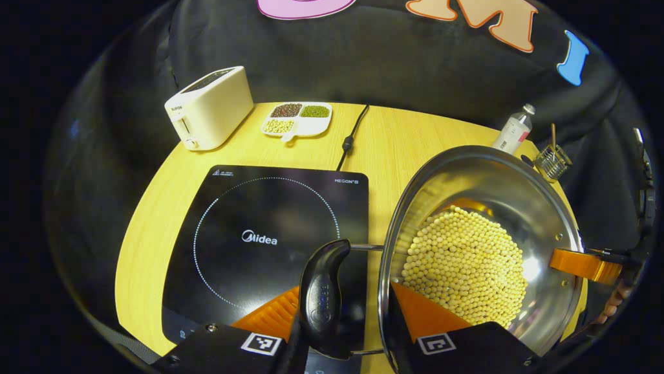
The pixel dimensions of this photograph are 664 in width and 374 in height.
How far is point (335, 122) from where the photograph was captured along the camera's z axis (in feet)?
1.559

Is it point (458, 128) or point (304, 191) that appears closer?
point (304, 191)

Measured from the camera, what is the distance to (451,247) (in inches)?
6.52

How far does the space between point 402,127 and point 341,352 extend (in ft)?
1.639

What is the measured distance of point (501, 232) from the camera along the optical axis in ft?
0.577

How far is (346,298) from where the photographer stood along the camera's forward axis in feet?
0.629

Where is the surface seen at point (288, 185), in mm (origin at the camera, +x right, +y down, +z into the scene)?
(-61, -3, 288)

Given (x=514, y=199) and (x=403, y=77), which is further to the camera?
(x=403, y=77)

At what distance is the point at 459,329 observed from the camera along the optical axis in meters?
0.055

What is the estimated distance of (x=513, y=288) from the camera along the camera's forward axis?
130 mm

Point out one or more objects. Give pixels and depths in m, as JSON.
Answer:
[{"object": "induction cooktop", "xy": [260, 234], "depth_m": 0.237}, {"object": "pot", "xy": [486, 221], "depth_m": 0.185}]

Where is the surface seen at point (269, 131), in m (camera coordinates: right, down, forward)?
(-0.141, -0.142, 0.433)

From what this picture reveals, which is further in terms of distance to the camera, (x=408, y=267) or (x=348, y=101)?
(x=348, y=101)

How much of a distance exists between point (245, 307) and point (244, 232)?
0.344ft

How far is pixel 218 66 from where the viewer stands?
0.440 metres

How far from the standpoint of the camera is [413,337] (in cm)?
6.0

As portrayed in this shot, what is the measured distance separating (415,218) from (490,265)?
110 mm

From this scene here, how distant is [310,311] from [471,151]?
18.3 centimetres
